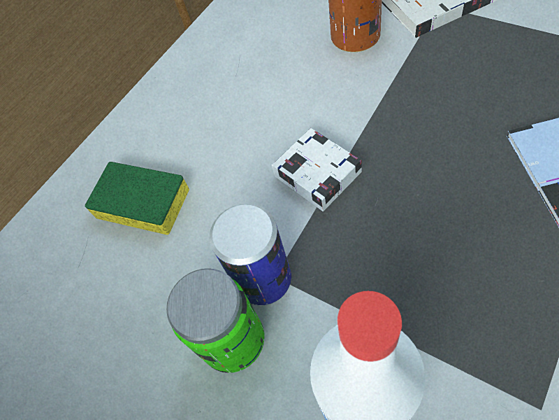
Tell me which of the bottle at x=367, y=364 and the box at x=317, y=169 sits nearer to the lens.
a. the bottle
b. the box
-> a. the bottle
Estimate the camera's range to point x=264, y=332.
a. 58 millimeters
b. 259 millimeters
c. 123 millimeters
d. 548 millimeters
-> d. 548 millimeters
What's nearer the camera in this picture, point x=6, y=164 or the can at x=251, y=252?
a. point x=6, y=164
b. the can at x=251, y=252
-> b. the can at x=251, y=252
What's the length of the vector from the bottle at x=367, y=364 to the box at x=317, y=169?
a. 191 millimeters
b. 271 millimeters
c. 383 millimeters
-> c. 383 millimeters
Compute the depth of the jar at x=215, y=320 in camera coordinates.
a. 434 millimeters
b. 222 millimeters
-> a. 434 millimeters
